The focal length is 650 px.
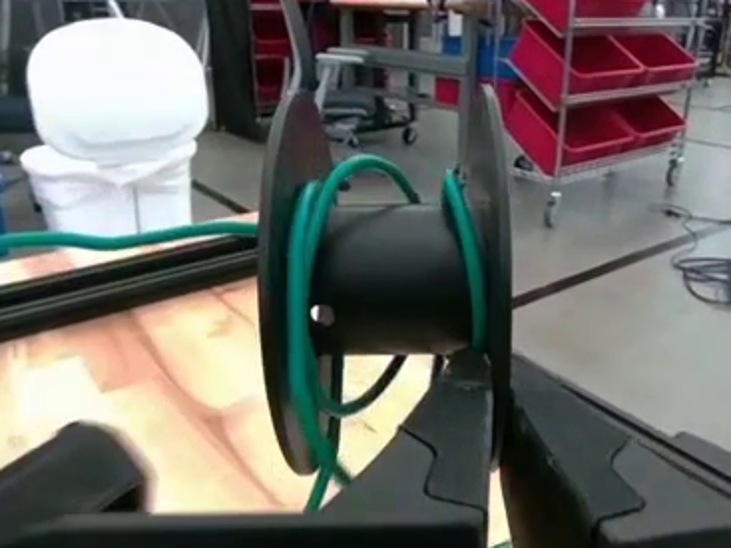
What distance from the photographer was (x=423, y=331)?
0.12 metres

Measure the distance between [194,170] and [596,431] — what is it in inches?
159.81

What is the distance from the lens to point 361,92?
3.77 meters

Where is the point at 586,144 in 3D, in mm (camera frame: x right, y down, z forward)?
(1103, -645, 3099)

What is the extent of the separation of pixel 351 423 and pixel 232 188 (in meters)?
3.31

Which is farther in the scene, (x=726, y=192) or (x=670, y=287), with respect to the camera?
(x=726, y=192)

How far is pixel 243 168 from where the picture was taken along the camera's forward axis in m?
3.98

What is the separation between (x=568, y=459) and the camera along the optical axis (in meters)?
0.07

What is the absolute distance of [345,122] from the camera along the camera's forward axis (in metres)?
3.74

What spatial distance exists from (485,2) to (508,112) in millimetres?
561

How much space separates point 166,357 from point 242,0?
425.8 centimetres

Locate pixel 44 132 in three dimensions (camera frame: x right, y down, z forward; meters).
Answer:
(-0.797, -0.355, 1.694)

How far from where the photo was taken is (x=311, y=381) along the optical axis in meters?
0.12

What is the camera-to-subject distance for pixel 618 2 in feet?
9.25

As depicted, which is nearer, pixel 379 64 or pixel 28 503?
pixel 28 503

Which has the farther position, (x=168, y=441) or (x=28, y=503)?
(x=168, y=441)

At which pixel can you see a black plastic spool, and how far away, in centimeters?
[381,275], 11.9 centimeters

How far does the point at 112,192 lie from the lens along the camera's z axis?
1836mm
